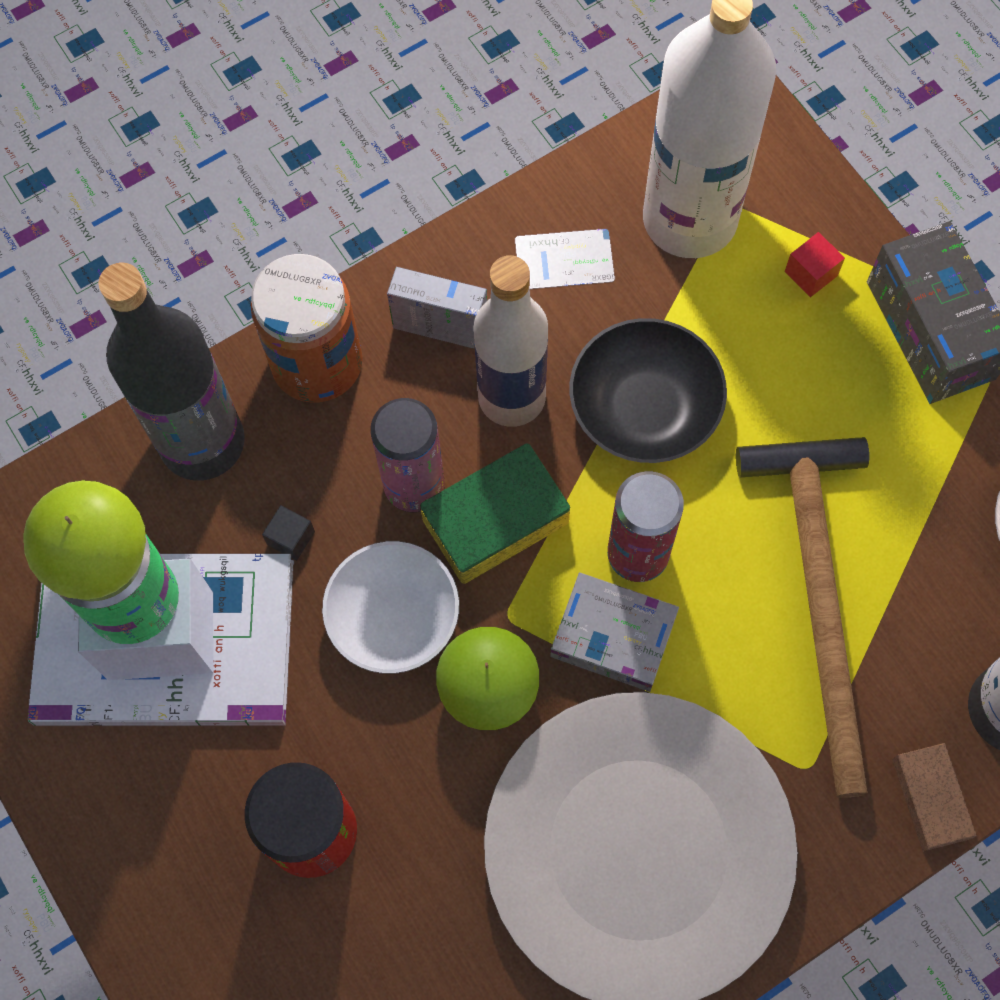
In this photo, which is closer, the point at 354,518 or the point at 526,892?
the point at 526,892

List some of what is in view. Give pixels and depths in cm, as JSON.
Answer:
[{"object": "can", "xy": [644, 526], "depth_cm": 123.1}, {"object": "box", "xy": [434, 306], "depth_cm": 137.0}]

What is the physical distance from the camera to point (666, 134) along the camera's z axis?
130.2 cm

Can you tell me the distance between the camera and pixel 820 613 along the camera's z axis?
4.329 feet

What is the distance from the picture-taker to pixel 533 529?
1.331 meters

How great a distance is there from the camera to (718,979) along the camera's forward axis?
48.31 inches

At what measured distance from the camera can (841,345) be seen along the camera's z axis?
1426 millimetres

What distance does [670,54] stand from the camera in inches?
49.12

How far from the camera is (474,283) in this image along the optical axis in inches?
57.17

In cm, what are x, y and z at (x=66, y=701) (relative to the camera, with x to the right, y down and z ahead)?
(-35.5, 16.5, 131.0)

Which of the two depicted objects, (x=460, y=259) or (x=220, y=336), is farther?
(x=220, y=336)

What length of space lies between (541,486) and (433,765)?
24.8cm

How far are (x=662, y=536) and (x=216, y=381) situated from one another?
1.229ft

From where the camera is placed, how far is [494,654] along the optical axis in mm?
1259

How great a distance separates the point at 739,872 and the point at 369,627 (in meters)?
0.361

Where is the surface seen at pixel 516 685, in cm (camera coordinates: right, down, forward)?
(1.3, 14.6, 125.7)

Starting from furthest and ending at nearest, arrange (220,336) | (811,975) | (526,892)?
(220,336) > (811,975) > (526,892)

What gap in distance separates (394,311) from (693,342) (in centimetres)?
26.3
